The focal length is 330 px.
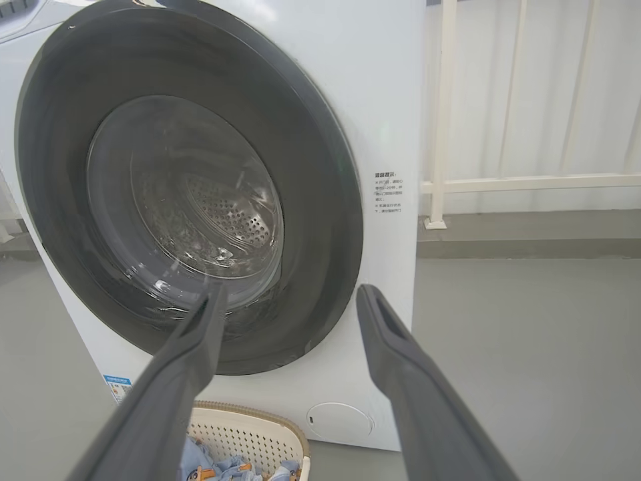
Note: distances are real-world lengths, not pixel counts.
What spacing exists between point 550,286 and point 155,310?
1089mm

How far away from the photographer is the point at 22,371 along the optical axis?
82.7cm

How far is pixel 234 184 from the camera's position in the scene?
1.429 feet

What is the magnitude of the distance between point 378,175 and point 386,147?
0.030 m

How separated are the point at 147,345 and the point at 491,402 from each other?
2.193 feet

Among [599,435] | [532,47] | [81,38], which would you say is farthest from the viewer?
[532,47]

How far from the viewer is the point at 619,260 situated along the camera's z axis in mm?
1142

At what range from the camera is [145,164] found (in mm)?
439

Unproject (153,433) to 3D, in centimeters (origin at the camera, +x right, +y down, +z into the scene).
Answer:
(-3.2, 3.7, 5.7)

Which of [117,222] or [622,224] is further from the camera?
[622,224]

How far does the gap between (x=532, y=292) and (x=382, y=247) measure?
0.830 metres

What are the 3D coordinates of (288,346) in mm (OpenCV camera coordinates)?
(-45, 142, 432)

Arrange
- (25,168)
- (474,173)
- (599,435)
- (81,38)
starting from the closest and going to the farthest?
(81,38)
(25,168)
(599,435)
(474,173)

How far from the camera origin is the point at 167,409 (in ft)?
0.203

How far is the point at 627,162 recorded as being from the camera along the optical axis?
45.71 inches

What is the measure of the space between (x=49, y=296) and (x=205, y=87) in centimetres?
140.5

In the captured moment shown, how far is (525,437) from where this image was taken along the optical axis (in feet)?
1.967

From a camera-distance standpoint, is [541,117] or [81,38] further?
[541,117]

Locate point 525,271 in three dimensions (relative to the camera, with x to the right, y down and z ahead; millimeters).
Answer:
(659, 102, 1135)

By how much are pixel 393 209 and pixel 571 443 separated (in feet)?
1.845

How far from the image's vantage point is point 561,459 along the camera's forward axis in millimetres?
558

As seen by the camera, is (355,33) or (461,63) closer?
(355,33)

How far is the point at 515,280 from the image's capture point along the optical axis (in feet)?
3.571
